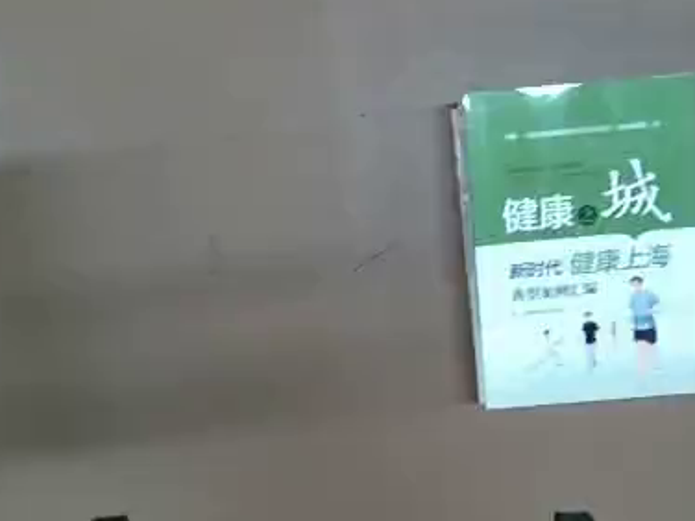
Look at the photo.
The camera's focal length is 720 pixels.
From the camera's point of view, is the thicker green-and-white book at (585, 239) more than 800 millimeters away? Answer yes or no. No
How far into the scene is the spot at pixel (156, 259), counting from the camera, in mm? About 587 millimeters from the camera.
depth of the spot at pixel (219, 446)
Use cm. Close to 60.1 centimeters.
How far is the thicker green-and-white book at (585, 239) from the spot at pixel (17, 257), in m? Estimated: 0.448 meters.
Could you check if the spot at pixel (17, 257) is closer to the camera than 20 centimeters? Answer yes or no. No
